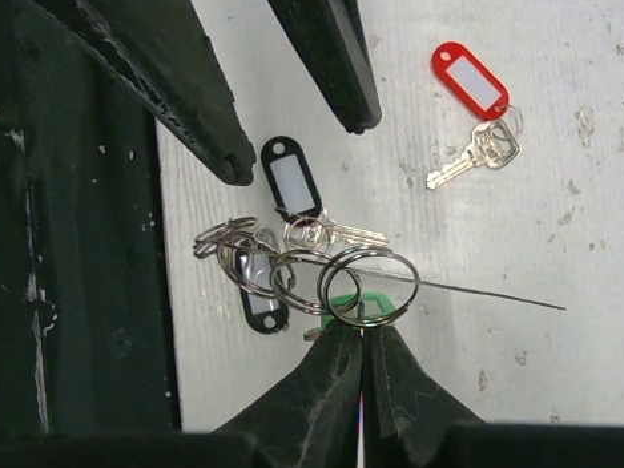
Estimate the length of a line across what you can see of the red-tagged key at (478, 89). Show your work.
Physical size ≈ 4.9 cm
Opposite edges: (437, 48), (503, 114)
Size in the image = sqrt((503 - 437)^2 + (114 - 48)^2) = 93 px
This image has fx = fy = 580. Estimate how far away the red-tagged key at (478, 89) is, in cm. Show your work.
Depth = focal length * physical size / size in the image = 580 * 4.9 / 93 = 30.6 cm
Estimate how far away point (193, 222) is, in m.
0.296
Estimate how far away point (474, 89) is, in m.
0.305
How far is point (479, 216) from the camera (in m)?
0.306
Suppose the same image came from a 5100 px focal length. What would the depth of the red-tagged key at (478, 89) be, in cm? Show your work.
Depth = focal length * physical size / size in the image = 5100 * 4.9 / 93 = 268.7 cm
